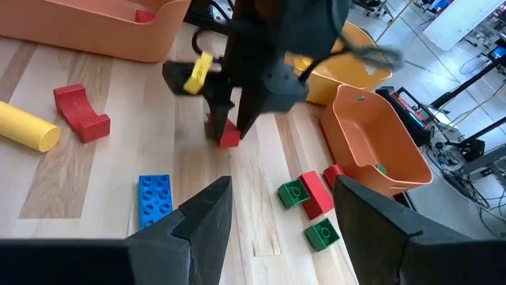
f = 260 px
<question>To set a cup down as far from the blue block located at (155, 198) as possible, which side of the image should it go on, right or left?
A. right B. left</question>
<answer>A</answer>
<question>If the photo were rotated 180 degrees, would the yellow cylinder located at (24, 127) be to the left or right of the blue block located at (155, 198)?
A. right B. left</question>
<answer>A</answer>
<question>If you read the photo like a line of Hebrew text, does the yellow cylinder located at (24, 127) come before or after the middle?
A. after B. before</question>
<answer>A</answer>
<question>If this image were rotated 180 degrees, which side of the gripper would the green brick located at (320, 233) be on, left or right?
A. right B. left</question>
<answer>B</answer>
